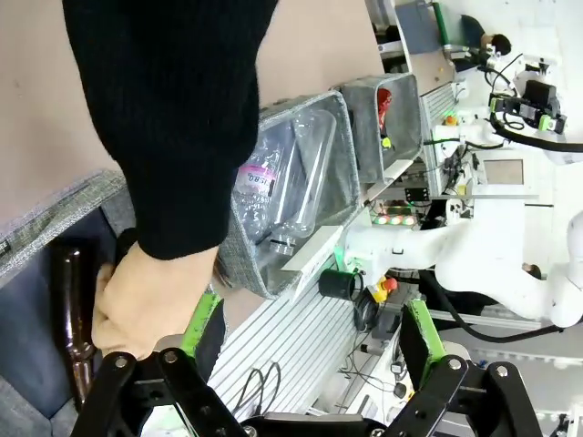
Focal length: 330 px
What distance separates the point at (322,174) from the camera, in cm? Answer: 59.7 centimetres
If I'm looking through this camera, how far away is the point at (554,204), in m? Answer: 2.361 metres
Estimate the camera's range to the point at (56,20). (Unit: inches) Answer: 10.0 inches
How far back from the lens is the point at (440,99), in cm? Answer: 191.8 centimetres
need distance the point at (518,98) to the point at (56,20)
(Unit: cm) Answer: 71.7 centimetres
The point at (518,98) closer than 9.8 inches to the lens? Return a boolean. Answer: False
